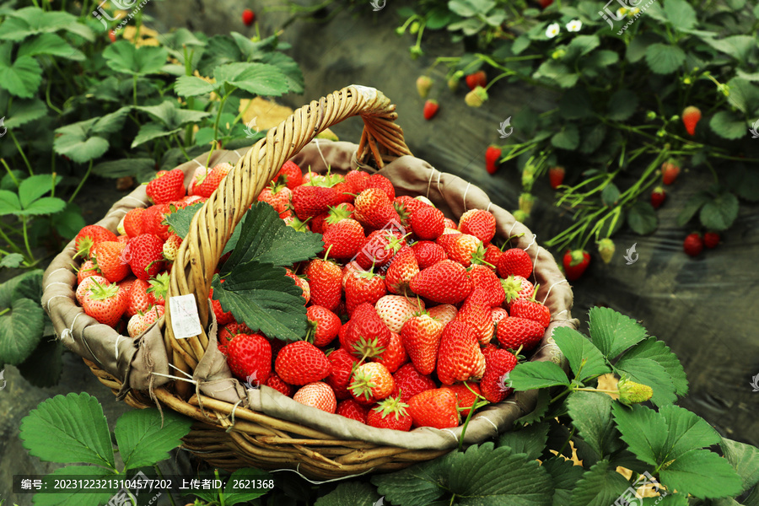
<question>How far does the red strawberry at x=422, y=341 lie from the point of view of this shot? A rough figure will do.</question>
<answer>The distance between the lens and the red strawberry at x=422, y=341 is 17 inches.</answer>
<question>Tell me how far into the scene the pale white strawberry at x=396, y=310 sits, measured from the camera. A rough figure will do.</question>
<answer>Seen from the camera, the pale white strawberry at x=396, y=310 lies at a depth of 18 inches.</answer>
<question>Give the depth of the pile of strawberries relative to the camera. A rough figure will do.</question>
<answer>The pile of strawberries sits 19 inches from the camera.</answer>
<question>Is the spot at pixel x=288, y=364 nearer the camera than the spot at pixel x=340, y=244, or is it the reverse?</question>
<answer>Of the spot at pixel x=288, y=364 and the spot at pixel x=340, y=244, the one in front from the camera's view is the spot at pixel x=288, y=364.</answer>
